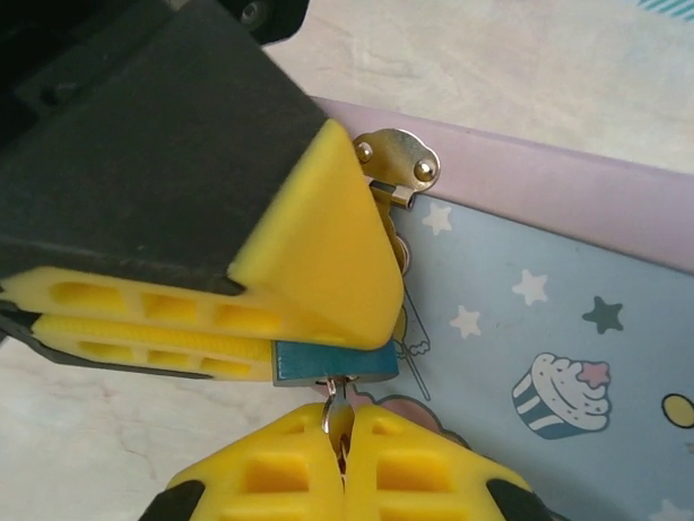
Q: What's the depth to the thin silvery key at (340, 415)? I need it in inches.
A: 3.3 inches.
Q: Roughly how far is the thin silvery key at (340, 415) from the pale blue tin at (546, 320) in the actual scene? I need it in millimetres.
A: 44 millimetres.
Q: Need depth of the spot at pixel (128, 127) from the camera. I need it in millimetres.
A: 60 millimetres.
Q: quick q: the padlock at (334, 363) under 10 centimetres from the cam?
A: Yes.
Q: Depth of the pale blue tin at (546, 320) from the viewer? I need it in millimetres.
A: 87 millimetres.
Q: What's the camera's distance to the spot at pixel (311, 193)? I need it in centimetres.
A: 6.7 centimetres.
